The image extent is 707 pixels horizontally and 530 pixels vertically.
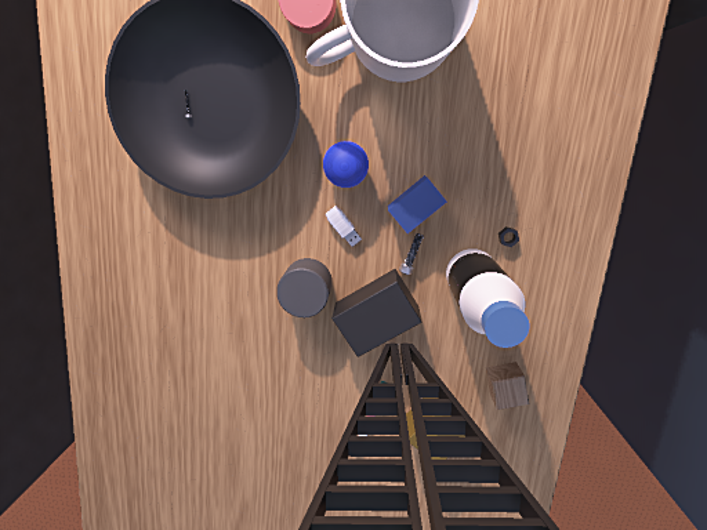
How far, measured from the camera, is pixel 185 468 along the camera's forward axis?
1.736 ft

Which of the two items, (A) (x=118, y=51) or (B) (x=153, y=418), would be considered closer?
(A) (x=118, y=51)

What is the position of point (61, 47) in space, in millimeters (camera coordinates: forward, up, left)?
(418, 192, 258)

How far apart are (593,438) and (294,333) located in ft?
4.029

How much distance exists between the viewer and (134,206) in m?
0.453

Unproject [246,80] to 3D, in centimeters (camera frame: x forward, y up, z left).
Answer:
(41.3, 16.1, 9.3)

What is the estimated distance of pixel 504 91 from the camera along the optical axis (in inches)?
16.06

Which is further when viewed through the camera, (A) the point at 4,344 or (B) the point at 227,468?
(A) the point at 4,344

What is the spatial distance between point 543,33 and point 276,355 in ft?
1.253

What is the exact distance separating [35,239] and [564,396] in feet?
2.335

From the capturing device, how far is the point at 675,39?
91.0cm

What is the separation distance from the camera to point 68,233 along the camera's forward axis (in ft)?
1.521

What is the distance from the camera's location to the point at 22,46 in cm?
61.5

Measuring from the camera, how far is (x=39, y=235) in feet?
2.226

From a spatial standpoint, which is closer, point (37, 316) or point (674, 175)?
point (37, 316)

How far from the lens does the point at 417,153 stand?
0.426 metres

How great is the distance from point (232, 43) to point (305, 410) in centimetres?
36.0

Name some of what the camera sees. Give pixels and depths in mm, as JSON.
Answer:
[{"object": "USB stick", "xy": [343, 225], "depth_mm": 436}, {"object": "mug", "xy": [396, 35], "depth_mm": 397}, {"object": "ball", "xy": [345, 164], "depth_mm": 392}, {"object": "bottle", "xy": [488, 297], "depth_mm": 343}, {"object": "block", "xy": [416, 204], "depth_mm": 409}, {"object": "box", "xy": [376, 313], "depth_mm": 422}]
